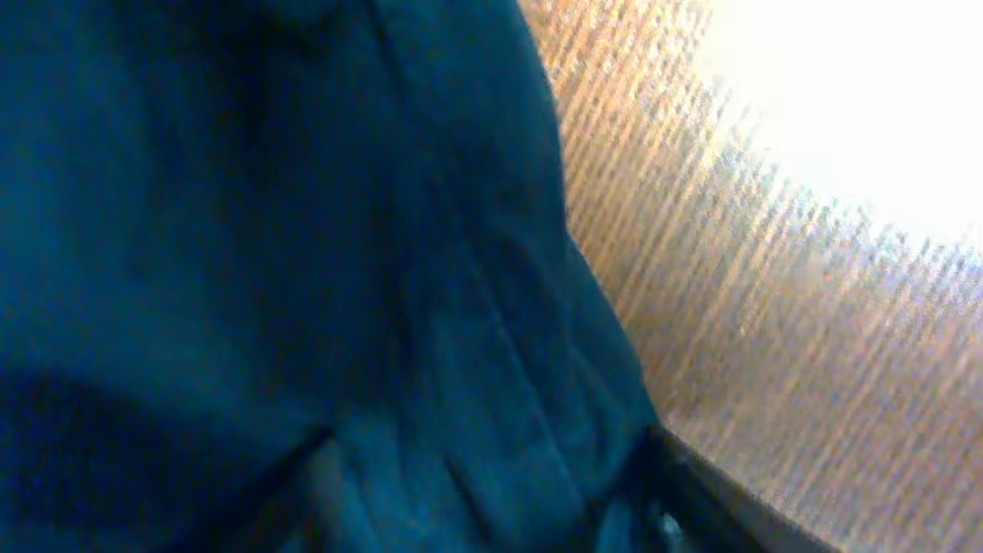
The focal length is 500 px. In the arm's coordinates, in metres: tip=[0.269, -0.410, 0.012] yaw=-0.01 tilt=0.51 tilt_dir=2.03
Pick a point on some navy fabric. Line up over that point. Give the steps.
Navy fabric: at (292, 261)
Going straight down, the gripper lands at: (501, 435)
Gap right in the picture ~ -0.050 m
Gap up in the picture ~ 0.037 m
Picture right, in the arm's axes = (cos(yaw), sin(yaw)) = (cos(-0.01), sin(-0.01)) = (1.000, -0.010)
Picture up, in the arm's axes = (-sin(yaw), cos(yaw)) = (0.010, 1.000)
Move = gap right * picture right + gap up * picture up = -0.050 * (1.000, -0.010) + 0.037 * (0.010, 1.000) = (-0.050, 0.037) m
Goal = tip + move = (0.269, -0.410) + (-0.050, 0.037) = (0.219, -0.373) m
Length of the move = sqrt((-0.050)**2 + 0.037**2) = 0.062 m
Lined up before moving (within 0.02 m)? 0.062 >= 0.02, so no
